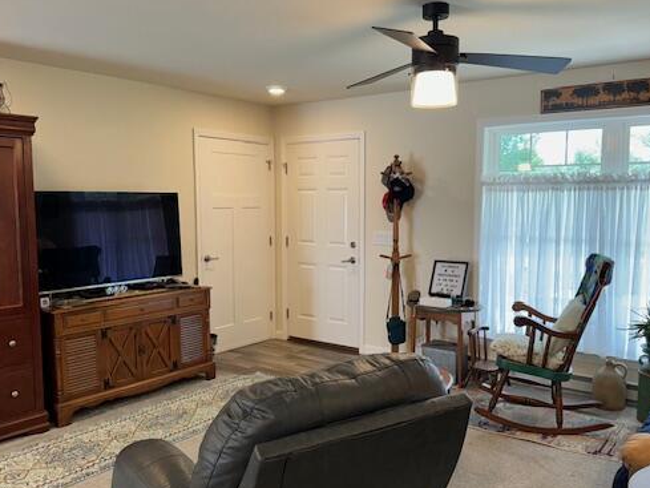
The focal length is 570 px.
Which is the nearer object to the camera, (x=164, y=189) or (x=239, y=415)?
(x=239, y=415)

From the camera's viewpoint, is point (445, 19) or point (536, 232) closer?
point (445, 19)

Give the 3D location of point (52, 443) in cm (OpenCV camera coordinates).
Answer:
(-163, 120, 345)

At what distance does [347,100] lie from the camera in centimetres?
544

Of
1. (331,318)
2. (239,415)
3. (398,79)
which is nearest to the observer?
(239,415)

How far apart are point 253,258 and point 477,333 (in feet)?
7.85

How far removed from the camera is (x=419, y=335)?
5068 mm

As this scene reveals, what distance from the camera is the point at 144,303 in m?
4.18

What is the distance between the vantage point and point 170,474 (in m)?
1.74

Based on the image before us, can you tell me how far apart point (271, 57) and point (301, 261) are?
98.8 inches

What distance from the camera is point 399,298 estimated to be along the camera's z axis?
5.21 metres

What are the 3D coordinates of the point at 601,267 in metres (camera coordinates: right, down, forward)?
(1.68, 0.15, 3.42)

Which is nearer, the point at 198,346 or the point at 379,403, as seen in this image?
the point at 379,403

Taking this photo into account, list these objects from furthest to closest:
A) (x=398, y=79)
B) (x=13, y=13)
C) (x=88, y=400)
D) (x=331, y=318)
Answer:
(x=331, y=318) > (x=398, y=79) > (x=88, y=400) > (x=13, y=13)

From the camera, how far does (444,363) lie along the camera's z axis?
14.7ft

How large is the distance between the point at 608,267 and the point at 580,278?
89 cm

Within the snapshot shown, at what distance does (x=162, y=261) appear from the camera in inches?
184

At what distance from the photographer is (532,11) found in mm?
2911

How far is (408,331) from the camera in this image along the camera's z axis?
507cm

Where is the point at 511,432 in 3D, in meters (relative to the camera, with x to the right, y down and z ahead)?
(1.17, 1.19, 3.54)

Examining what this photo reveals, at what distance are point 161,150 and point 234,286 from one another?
1.49 m

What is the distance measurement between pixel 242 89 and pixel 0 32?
2.07 metres

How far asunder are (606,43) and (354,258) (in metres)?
2.85
